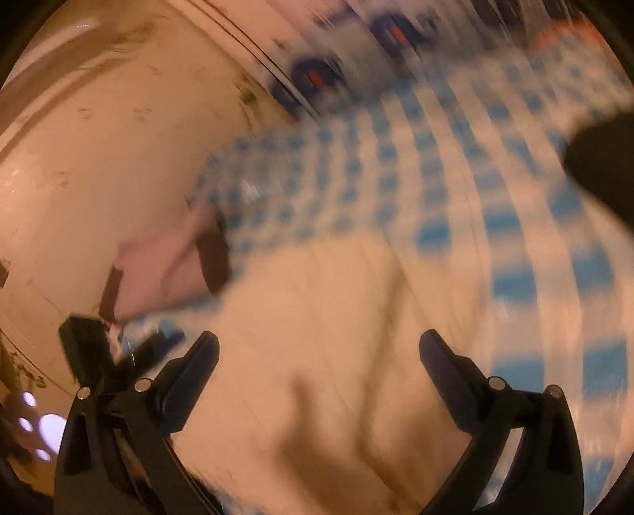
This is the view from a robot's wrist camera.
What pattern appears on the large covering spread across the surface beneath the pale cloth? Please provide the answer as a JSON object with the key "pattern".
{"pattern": "checked"}
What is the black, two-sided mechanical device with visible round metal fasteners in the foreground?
A robotic gripper
How far apart are pixel (173,130) and the checked sheet near (515,238) in real space, point to point? Report lengths in inches.
It comes to 56.5 inches.
Where along the depth axis is pixel (173,130), counting from the camera? Report lengths in inches.
38.8 inches from the camera.
Estimate how far from the lens pixel (424,272) is. Report lengths in inches.
It's 9.6 inches away.
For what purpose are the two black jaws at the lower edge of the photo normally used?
Gripping and holding objects
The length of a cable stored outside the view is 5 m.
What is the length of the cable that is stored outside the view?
The cable is 5 m long.
what is distance of the checked sheet near (515,238) to the camera
Report lengths in inches.
The depth is 9.6 inches.
